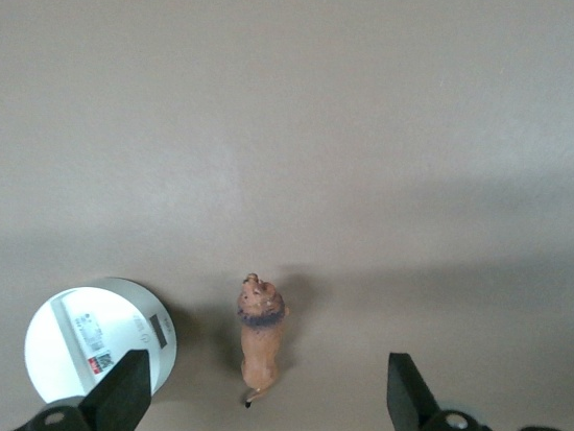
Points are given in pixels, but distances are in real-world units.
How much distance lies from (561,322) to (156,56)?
1.331ft

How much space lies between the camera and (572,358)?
32.5 cm

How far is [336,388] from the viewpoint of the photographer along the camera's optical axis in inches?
13.68

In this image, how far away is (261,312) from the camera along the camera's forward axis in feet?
0.90

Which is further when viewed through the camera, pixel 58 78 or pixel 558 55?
pixel 58 78

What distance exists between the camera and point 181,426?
0.36m

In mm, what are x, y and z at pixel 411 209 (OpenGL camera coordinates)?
(103, 5, -332)

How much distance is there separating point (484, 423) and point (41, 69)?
49.1 cm

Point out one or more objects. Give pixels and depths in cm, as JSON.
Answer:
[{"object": "lion statue", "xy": [259, 336], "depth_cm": 29.0}, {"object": "white round container", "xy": [99, 338], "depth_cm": 32.7}]

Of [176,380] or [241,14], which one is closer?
[241,14]

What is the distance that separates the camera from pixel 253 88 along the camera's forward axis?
0.34 meters

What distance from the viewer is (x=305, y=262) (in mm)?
344

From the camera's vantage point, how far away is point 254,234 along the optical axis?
0.35 meters

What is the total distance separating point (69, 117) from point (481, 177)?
13.97 inches

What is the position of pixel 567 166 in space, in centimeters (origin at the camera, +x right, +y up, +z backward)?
(22.4, 3.9, -31.7)

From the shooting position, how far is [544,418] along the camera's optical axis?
0.33 m

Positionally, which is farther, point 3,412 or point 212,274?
point 3,412

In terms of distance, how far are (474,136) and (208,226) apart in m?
0.23
